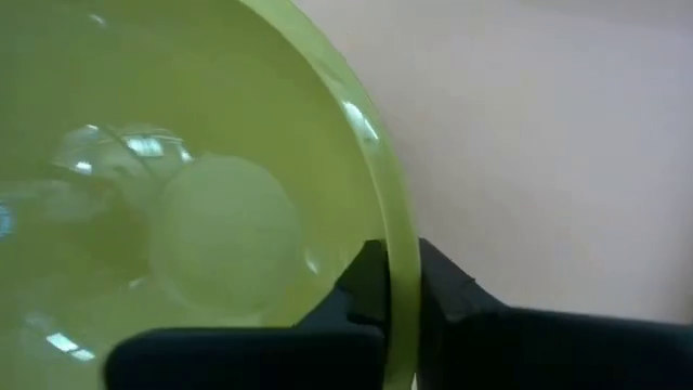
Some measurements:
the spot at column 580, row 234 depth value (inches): 6.5
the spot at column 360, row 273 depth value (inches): 3.1
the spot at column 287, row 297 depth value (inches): 5.8
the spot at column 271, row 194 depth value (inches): 5.8
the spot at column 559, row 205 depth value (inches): 6.6
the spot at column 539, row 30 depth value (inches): 6.7
